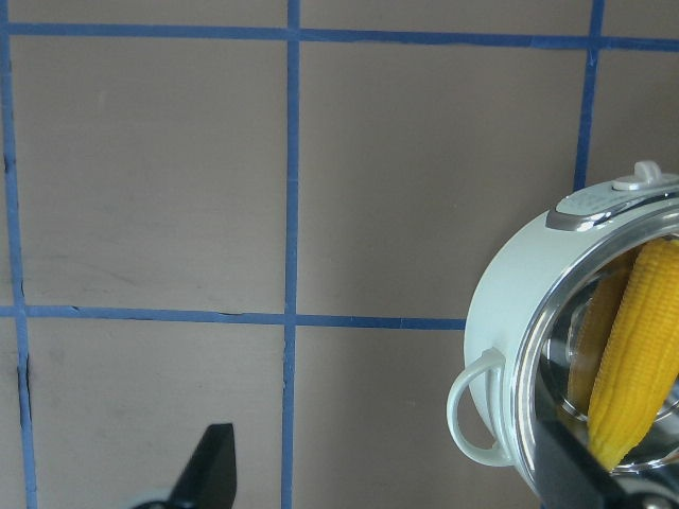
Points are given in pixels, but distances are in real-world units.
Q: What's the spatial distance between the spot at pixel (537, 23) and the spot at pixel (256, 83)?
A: 232 mm.
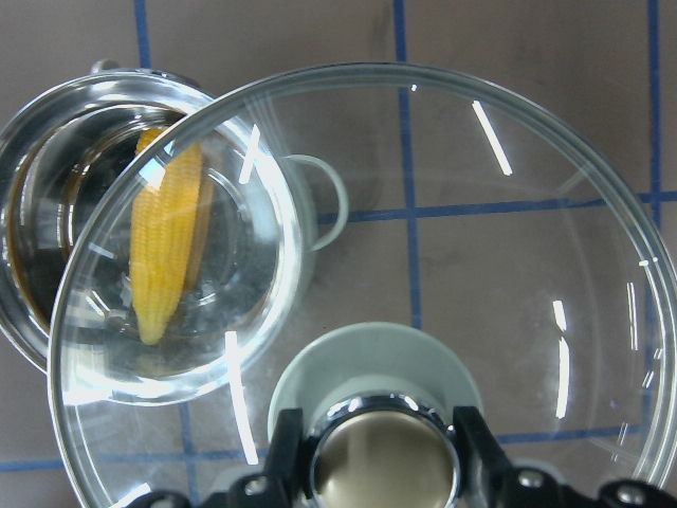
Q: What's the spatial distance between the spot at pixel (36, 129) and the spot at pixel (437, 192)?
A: 335 mm.
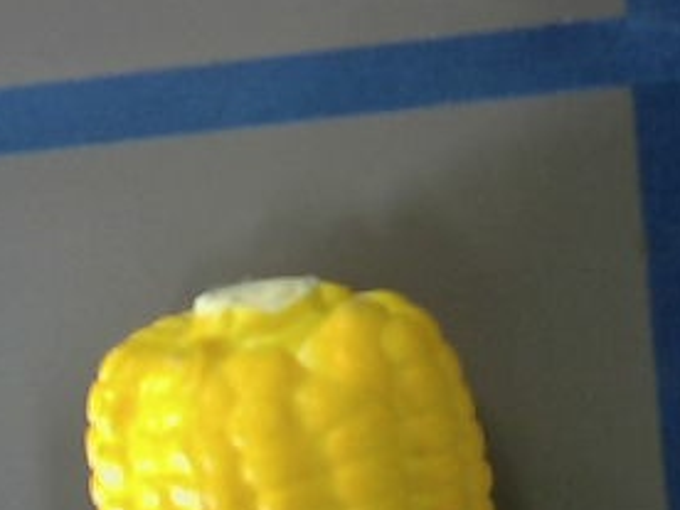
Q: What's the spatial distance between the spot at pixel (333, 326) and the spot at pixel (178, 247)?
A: 43 mm.
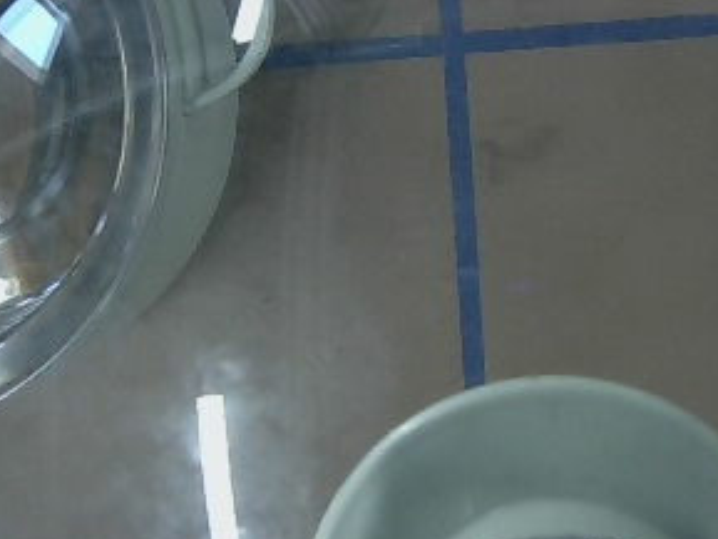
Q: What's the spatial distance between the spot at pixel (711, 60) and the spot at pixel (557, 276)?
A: 118 mm.
